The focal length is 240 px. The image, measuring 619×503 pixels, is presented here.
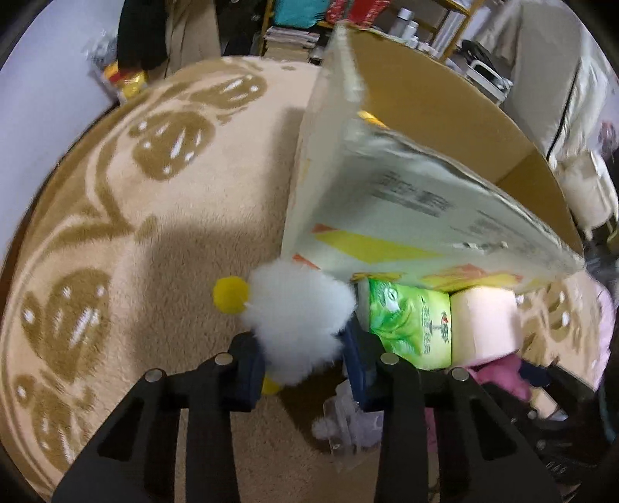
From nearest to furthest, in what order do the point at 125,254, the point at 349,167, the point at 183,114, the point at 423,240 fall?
the point at 349,167 → the point at 423,240 → the point at 125,254 → the point at 183,114

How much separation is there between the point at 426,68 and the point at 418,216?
0.151 m

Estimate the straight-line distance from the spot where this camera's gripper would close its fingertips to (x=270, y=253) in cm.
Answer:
4.6

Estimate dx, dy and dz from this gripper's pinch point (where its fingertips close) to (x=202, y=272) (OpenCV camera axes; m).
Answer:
(-0.063, -0.023, 0.006)

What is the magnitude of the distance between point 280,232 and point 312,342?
0.276ft

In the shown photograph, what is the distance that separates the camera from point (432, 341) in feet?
0.398

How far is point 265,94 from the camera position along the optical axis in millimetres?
238

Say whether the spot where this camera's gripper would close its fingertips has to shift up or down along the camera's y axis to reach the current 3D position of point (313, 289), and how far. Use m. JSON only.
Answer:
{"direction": "up", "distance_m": 0.019}

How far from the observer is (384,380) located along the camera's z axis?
7.1 cm

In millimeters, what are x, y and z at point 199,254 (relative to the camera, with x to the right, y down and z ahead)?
(-67, 1, 140)

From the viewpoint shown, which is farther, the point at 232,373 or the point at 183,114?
the point at 183,114

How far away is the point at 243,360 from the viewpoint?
7.9cm

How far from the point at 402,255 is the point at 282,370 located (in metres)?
0.072

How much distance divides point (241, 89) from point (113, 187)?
0.617 ft

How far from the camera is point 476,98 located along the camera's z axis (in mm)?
132

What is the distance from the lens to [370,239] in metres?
0.085

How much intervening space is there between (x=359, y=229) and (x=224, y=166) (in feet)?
0.463

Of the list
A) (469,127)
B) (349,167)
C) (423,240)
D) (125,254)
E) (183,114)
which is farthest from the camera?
(183,114)

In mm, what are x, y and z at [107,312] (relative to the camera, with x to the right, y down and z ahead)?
(-127, 38, 110)

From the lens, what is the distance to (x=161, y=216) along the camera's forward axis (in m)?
0.145

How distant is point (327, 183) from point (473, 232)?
0.057 m

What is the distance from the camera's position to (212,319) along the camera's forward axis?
0.127 meters

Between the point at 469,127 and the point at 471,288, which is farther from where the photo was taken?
the point at 469,127

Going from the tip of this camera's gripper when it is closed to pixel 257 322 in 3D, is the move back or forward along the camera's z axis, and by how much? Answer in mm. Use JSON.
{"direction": "back", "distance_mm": 36}

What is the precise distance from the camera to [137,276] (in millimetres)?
124

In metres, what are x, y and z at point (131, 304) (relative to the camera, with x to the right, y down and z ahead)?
(-0.109, 0.032, 0.117)

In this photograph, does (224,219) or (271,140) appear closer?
(224,219)
